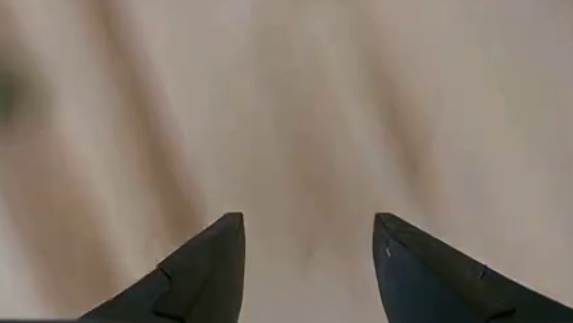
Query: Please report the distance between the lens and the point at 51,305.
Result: 194 mm.
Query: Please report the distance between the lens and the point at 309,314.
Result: 195 mm.
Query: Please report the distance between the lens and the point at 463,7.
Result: 189 mm.
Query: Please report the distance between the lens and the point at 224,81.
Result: 191 mm.
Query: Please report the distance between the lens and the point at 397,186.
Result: 192 mm.
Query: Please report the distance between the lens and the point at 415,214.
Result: 193 mm.
